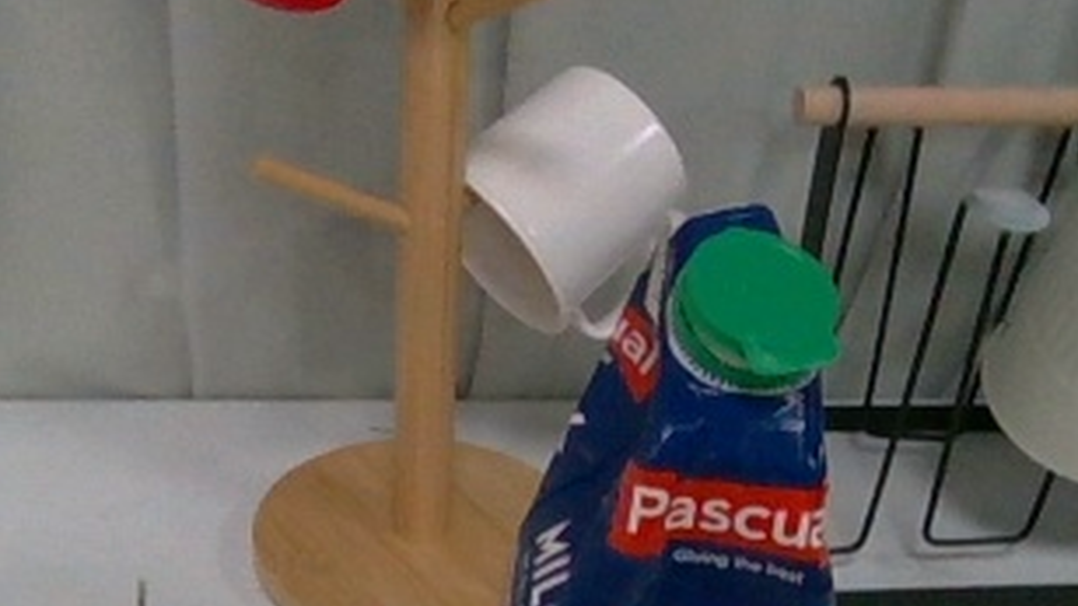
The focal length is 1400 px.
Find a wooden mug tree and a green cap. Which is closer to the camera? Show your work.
Wooden mug tree: at (379, 541), depth ≈ 52.4 cm
Green cap: at (754, 299), depth ≈ 26.6 cm
Depths: 26.6 < 52.4
Closer: green cap
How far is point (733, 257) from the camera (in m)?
0.273
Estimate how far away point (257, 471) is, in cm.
58.8
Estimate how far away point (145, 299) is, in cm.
59.2
